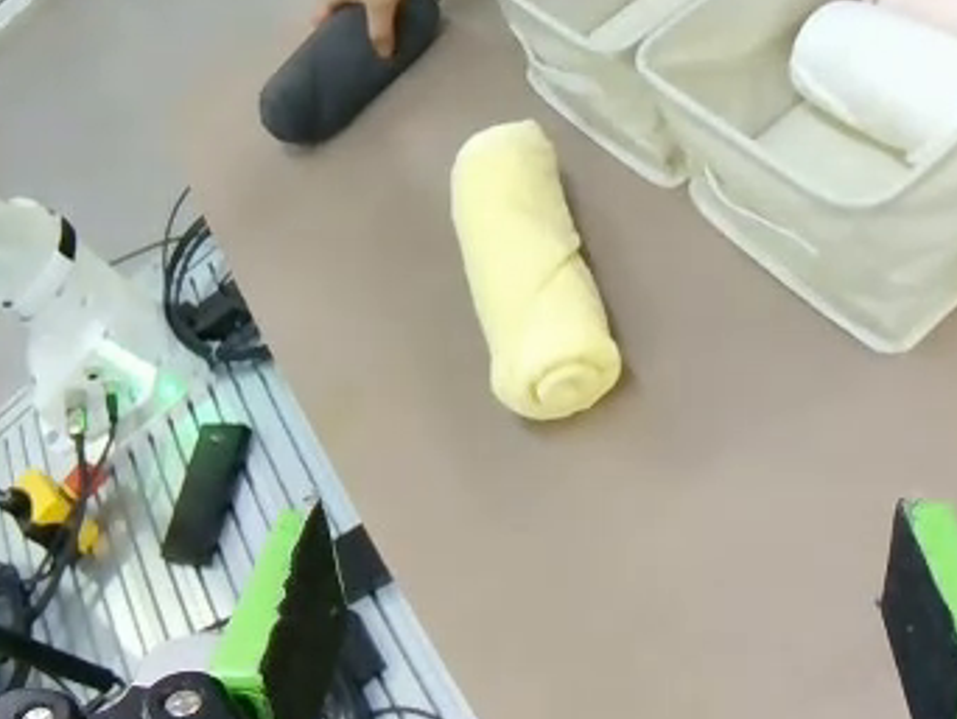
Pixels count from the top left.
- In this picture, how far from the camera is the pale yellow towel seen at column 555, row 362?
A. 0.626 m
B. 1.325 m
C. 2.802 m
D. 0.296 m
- A
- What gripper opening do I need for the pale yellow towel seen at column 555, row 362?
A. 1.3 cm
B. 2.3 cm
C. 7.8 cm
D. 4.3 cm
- C
